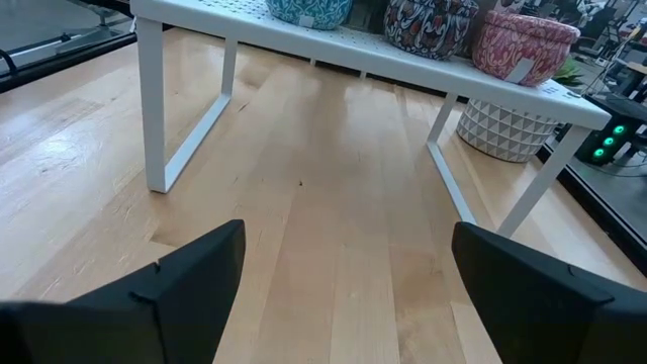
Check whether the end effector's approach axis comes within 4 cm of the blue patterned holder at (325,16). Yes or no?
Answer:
No.
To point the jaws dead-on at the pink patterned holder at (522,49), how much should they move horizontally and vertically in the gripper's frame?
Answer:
You'd move 12.0 cm to the right and 6.2 cm up.
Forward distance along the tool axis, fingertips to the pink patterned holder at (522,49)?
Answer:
Still 13.4 cm.
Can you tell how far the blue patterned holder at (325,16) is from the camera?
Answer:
Close to 21.3 cm.
